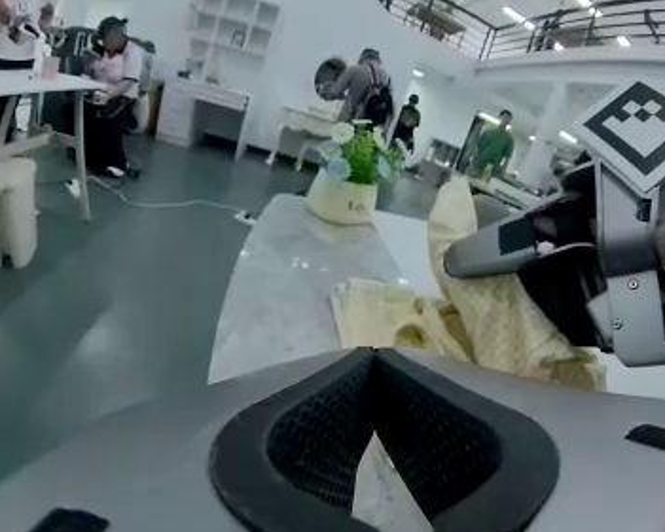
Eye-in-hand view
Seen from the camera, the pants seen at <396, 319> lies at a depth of 0.3 meters.
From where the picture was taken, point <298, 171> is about 3.5 meters away.
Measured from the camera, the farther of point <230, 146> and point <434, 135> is point <434, 135>.
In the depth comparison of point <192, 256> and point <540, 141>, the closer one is point <192, 256>.
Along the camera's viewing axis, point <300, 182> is 3.1 meters out.
